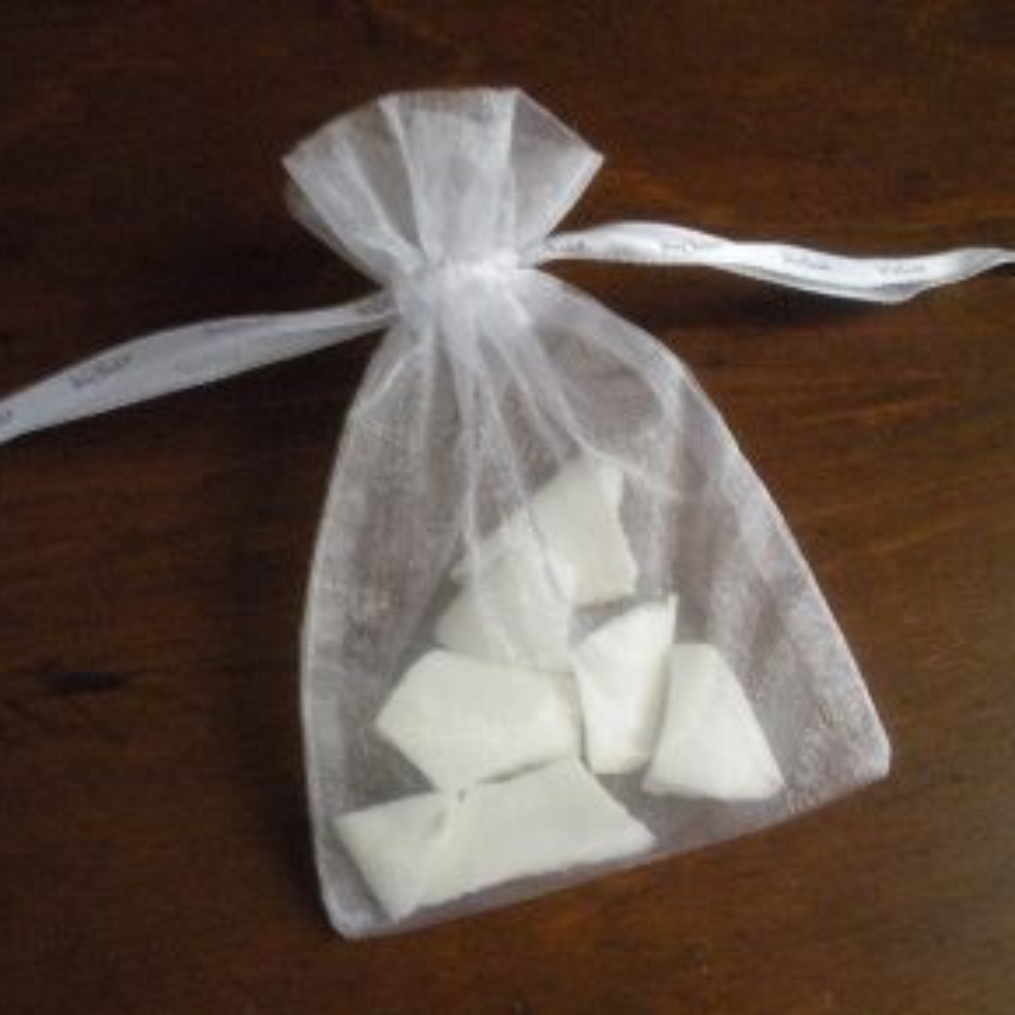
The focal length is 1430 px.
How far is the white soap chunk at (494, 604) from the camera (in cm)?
26.0
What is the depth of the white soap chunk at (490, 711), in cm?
25.6
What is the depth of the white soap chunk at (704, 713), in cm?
25.7
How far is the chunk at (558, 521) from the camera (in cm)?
27.4
